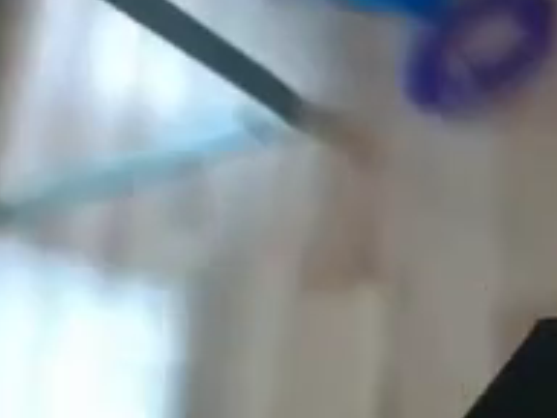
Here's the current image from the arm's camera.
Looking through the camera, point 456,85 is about 32.6 cm away.
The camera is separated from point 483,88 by 31.7 cm.
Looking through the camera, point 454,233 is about 30.4 cm away.
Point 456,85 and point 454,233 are 5.6 cm apart.
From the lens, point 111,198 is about 44.7 cm away.
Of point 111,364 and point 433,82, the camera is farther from point 111,364.
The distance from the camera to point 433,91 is 33.3 cm.
